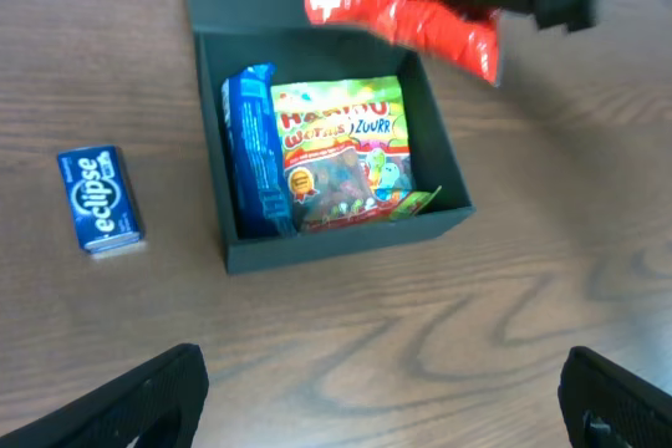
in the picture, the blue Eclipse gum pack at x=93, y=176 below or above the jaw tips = above
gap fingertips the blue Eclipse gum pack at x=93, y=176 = 30.8 cm
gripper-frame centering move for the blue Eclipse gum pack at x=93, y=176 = 21.7 cm to the left; 2.9 cm down
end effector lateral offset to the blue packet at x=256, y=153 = 10.1 cm to the left
